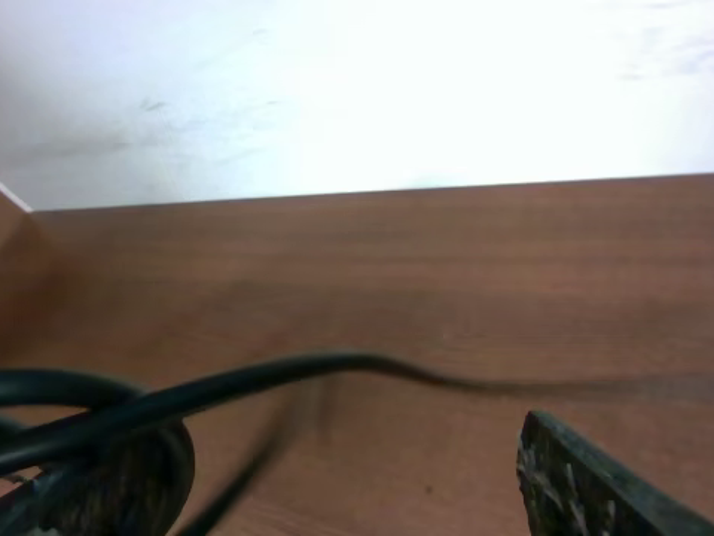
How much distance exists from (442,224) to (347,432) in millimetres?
252

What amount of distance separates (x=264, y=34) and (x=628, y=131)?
14.55 inches

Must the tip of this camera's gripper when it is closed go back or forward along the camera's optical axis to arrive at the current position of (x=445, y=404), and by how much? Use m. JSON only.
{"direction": "forward", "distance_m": 0.320}

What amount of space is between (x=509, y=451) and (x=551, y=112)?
1.026ft

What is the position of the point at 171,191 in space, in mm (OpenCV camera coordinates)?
(-297, -122, 762)

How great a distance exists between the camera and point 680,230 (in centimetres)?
44.1

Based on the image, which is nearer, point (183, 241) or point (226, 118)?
point (226, 118)

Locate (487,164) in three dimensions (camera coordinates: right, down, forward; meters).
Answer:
(0.144, -0.115, 0.540)

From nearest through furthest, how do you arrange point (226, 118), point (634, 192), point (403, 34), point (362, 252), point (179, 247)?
point (403, 34), point (634, 192), point (362, 252), point (226, 118), point (179, 247)

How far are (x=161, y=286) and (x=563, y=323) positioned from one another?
19.94 inches

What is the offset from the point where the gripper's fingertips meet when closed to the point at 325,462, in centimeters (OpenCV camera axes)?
(-2.5, 13.4, 32.5)

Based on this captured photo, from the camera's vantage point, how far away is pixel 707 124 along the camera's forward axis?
433mm

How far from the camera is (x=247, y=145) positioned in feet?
2.06

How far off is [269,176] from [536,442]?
618 mm

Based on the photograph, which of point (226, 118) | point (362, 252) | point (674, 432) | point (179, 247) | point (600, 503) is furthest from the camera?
point (179, 247)

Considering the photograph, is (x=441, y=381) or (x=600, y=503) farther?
(x=441, y=381)

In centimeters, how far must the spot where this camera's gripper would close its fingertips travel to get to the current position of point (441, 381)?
34.8

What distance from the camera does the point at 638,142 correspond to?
465mm

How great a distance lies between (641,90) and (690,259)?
15.4 cm

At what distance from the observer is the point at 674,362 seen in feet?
1.23

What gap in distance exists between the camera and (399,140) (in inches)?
21.60

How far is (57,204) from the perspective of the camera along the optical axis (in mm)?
917

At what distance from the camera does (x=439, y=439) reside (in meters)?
0.40

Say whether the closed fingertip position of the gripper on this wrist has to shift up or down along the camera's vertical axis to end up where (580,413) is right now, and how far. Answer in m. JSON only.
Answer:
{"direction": "down", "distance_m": 0.077}

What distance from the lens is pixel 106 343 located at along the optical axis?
0.62m

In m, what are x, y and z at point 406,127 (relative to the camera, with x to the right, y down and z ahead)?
(0.054, -0.154, 0.530)

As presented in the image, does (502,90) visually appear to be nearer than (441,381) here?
No
